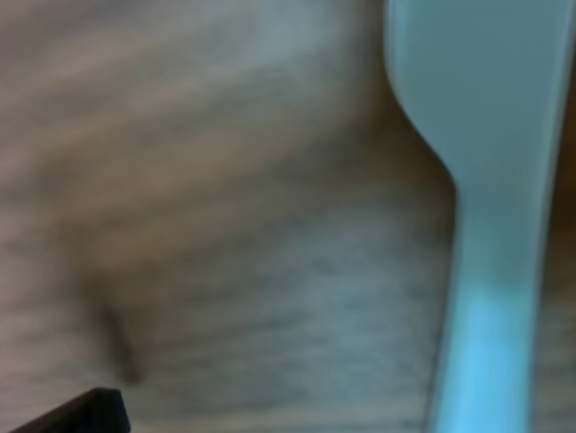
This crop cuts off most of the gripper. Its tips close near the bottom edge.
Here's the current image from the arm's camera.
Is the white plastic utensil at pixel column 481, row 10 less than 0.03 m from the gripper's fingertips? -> No.
